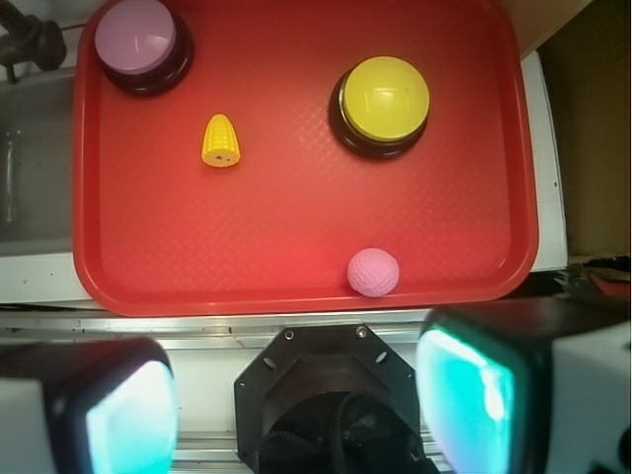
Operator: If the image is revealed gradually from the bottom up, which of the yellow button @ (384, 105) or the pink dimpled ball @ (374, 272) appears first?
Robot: The pink dimpled ball
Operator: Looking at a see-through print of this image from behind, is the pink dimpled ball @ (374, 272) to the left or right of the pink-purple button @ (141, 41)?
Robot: Left
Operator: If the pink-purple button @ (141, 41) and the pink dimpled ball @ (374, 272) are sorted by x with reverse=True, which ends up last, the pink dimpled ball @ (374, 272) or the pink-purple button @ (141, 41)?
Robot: The pink-purple button
